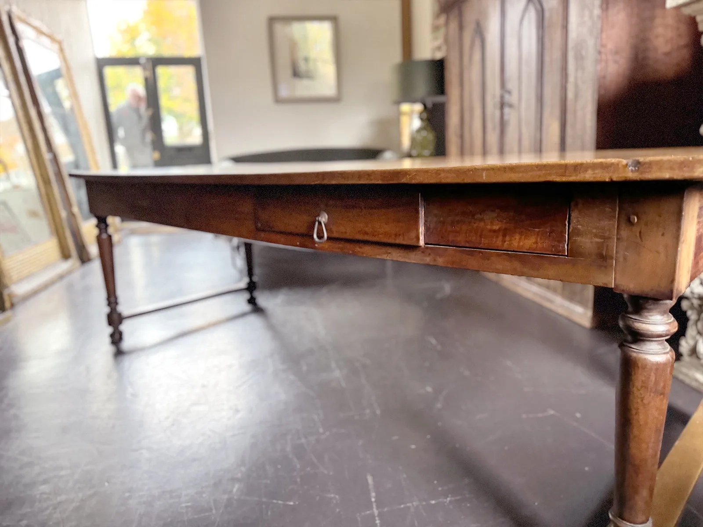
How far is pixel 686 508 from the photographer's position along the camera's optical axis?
1.12 metres

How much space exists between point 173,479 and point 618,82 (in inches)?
85.1

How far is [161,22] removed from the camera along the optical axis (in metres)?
6.16

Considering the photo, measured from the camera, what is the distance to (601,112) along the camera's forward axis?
2086 mm

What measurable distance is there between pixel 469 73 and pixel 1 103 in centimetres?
321

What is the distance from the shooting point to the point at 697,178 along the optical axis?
53 centimetres

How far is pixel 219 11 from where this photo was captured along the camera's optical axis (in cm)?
546

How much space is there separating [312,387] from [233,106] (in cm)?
464

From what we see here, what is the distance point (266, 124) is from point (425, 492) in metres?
5.16

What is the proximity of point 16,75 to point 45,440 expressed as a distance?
10.8ft

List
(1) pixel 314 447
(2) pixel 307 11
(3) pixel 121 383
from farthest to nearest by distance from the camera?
1. (2) pixel 307 11
2. (3) pixel 121 383
3. (1) pixel 314 447

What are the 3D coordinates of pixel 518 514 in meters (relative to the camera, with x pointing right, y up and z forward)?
(0.37, -0.56, 1.11)

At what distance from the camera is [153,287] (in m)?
3.29

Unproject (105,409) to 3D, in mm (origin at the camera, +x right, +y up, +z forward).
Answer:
(-832, -496, 1685)

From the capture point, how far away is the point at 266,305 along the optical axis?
109 inches

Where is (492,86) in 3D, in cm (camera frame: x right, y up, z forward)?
(82, 103, 289)

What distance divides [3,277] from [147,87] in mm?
3972

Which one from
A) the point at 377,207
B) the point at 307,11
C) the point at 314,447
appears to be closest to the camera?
the point at 377,207

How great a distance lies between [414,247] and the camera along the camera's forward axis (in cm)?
86

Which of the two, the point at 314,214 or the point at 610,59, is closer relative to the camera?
the point at 314,214

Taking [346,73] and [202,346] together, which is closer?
[202,346]

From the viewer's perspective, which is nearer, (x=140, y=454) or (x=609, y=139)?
(x=140, y=454)

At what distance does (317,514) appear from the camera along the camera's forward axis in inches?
44.7
